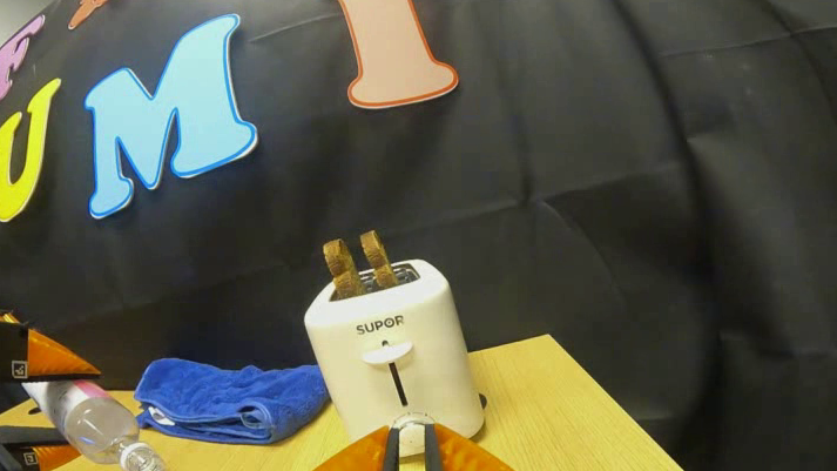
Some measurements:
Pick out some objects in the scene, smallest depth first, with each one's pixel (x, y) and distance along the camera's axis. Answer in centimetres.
white toaster: [397, 355], 26.0 cm
blue letter M: [194, 91], 44.5 cm
blue towel: [183, 398], 44.7 cm

